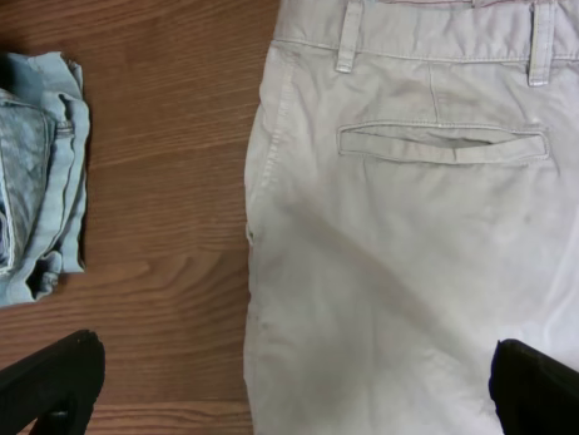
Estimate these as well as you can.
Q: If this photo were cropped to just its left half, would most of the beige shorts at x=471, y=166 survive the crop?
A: No.
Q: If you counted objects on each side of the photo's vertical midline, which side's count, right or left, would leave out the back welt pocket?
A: Left.
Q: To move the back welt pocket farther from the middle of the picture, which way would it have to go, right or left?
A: Right.
